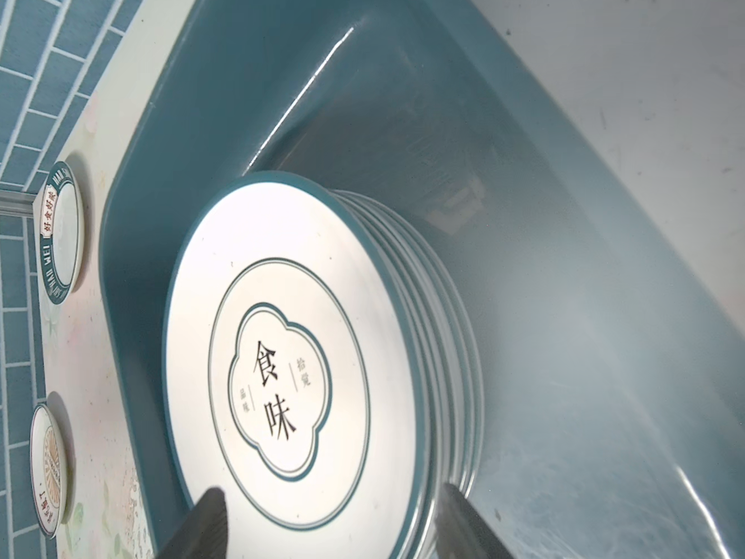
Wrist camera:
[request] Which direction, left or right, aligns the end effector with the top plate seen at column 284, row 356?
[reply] Left
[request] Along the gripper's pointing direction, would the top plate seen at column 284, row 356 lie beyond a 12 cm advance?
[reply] No
